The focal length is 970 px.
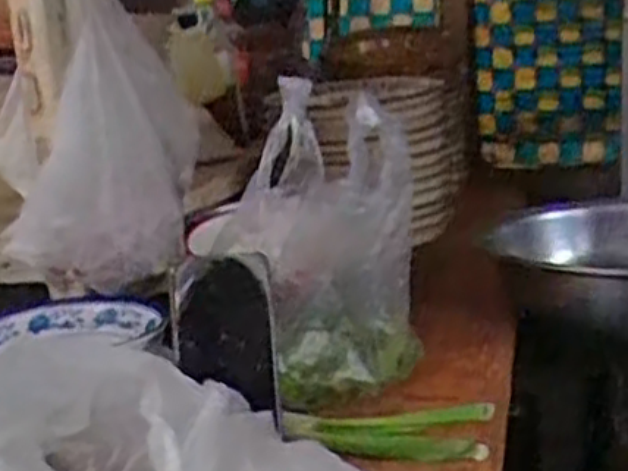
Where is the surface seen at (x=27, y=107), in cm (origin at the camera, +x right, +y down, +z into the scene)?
(-23.9, -10.7, 81.6)

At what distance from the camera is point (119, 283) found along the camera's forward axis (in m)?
0.778

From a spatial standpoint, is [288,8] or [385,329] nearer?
[385,329]

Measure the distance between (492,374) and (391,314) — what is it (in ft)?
0.343

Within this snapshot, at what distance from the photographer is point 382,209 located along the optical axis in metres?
0.756

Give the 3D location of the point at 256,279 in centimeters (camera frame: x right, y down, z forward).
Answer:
(-4.4, 3.3, 73.6)

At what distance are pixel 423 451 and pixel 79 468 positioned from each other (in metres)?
0.253

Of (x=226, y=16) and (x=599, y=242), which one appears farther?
(x=226, y=16)

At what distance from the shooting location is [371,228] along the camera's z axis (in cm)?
77.6

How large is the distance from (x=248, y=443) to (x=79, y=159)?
0.983 ft

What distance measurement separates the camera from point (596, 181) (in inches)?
72.78

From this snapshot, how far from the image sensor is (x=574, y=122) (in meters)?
1.635

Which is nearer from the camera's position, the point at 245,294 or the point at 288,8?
the point at 245,294

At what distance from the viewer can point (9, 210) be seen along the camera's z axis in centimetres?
83.7

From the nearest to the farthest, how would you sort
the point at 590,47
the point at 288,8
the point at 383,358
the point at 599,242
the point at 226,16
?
the point at 383,358, the point at 599,242, the point at 226,16, the point at 590,47, the point at 288,8

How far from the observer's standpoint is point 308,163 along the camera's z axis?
0.831m

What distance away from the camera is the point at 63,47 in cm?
80.9

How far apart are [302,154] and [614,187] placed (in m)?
1.219

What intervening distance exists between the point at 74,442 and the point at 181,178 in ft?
1.109

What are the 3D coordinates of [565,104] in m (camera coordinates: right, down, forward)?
(0.427, -0.222, 1.637)

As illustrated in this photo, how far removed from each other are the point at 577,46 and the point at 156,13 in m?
0.943

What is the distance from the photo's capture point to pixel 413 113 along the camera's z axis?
1192 mm

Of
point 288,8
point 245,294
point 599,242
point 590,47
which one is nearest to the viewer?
point 245,294
